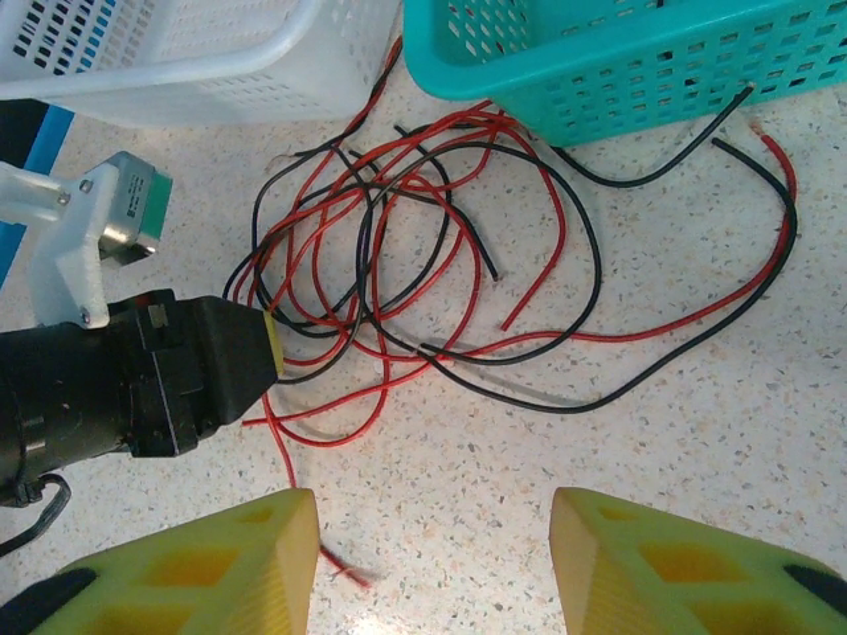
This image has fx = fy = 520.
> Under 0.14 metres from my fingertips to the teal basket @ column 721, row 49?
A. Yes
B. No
B
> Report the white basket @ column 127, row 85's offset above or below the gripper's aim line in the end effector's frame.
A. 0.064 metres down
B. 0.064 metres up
B
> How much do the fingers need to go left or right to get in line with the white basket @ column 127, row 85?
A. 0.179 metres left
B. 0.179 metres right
A
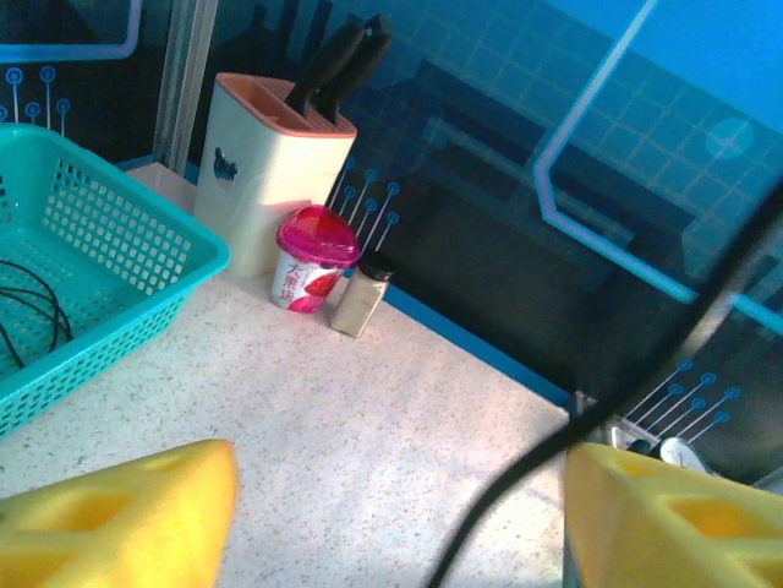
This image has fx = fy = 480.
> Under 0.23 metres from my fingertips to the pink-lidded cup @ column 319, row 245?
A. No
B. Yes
A
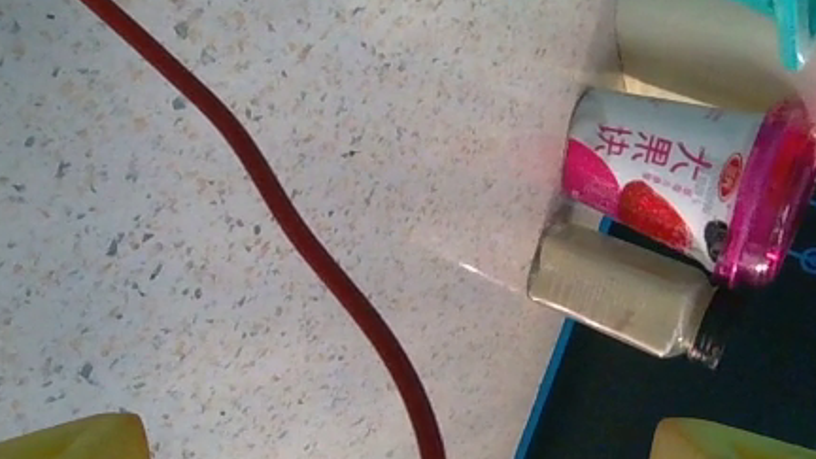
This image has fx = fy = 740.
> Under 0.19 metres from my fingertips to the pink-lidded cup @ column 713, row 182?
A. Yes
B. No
B
